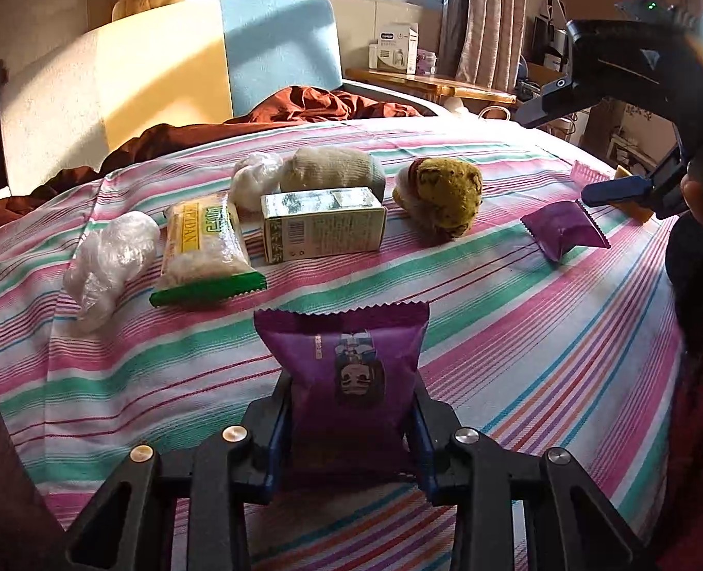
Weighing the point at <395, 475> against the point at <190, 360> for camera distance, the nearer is the point at <395, 475>.
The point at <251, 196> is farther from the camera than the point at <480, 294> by 0.031 metres.
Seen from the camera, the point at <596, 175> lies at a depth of 0.331 metres.
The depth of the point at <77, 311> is 0.127 metres.
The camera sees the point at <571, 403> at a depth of 0.114 metres.
